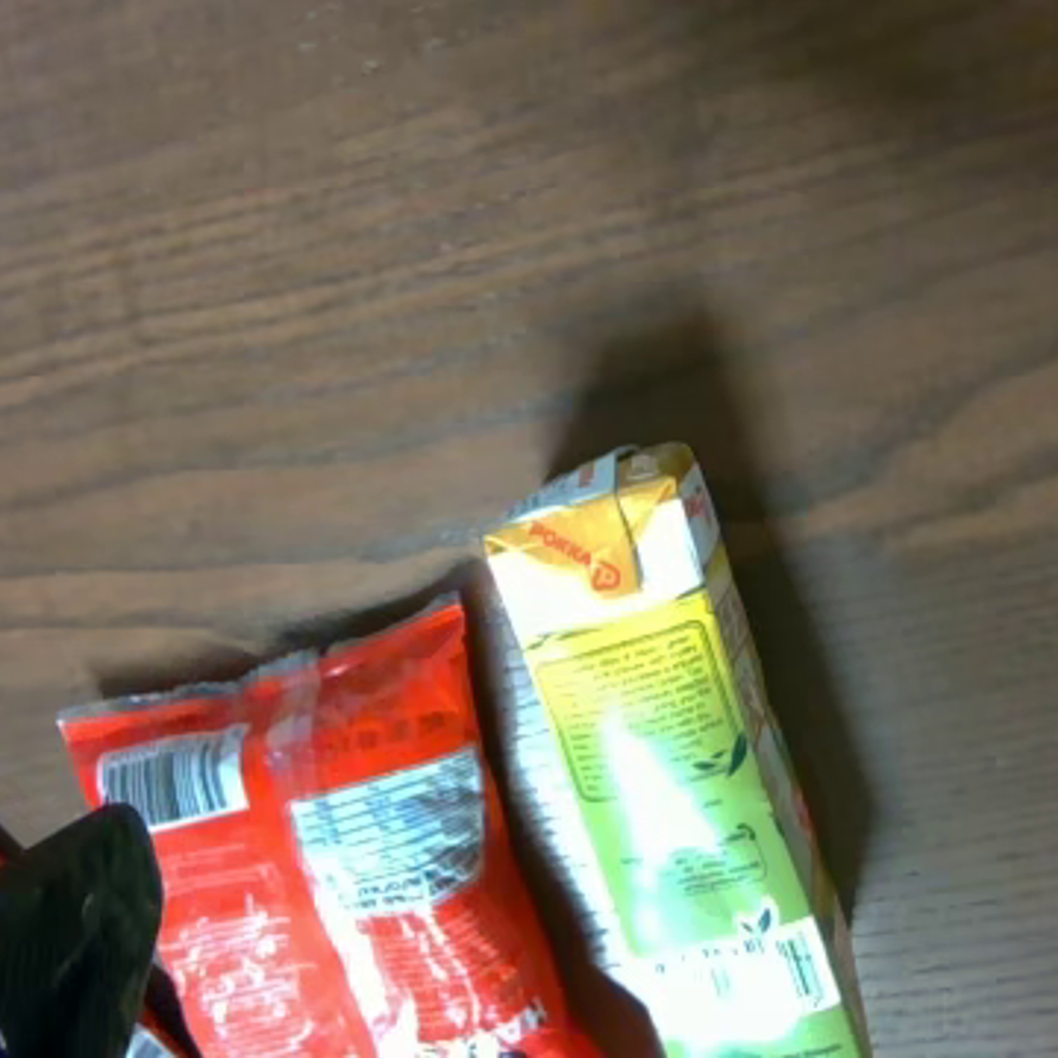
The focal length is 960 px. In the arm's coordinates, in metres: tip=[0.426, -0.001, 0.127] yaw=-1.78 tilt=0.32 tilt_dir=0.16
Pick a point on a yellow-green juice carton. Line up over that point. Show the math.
Yellow-green juice carton: at (609, 568)
Where the gripper would land: (664, 662)
Error right in the image: about -0.010 m
Error up in the image: about 0.017 m
Image right, in the arm's axes = (cos(yaw), sin(yaw)) = (cos(-1.78), sin(-1.78)) = (-0.208, -0.978)
Image up, in the arm's axes = (-sin(yaw), cos(yaw)) = (0.978, -0.208)
Move = error right * image right + error up * image up = -0.010 * (-0.208, -0.978) + 0.017 * (0.978, -0.208) = (0.019, 0.006) m
Goal = tip + move = (0.426, -0.001) + (0.019, 0.006) = (0.445, 0.005) m
Distance to move = sqrt(0.019^2 + 0.006^2) = 0.01992 m
Lined up to begin with (within 0.02 m)? 0.01992 < 0.02, so yes
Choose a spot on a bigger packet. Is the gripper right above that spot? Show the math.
Bigger packet: at (348, 941)
Where the gripper would land: (664, 662)
Error right in the image: about -0.073 m
Error up in the image: about -0.076 m
Image right, in the arm's axes = (cos(yaw), sin(yaw)) = (cos(-1.78), sin(-1.78)) = (-0.208, -0.978)
Image up, in the arm's axes = (-sin(yaw), cos(yaw)) = (0.978, -0.208)
Move = error right * image right + error up * image up = -0.073 * (-0.208, -0.978) + (-0.076) * (0.978, -0.208) = (-0.059, 0.087) m
Goal = tip + move = (0.426, -0.001) + (-0.059, 0.087) = (0.367, 0.086) m
Distance to move = sqrt((-0.059)^2 + 0.087^2) = 0.105 m
Lined up (within 0.02 m)? 0.105 >= 0.02, so no
